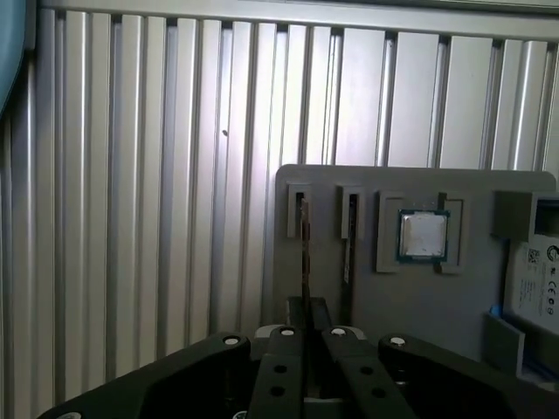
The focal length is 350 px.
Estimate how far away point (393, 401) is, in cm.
7.3
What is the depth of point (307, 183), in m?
0.247
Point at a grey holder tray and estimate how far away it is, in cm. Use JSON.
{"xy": [420, 305], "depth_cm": 25.8}
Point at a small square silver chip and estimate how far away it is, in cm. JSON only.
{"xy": [424, 234], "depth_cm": 24.1}
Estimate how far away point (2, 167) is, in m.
0.254
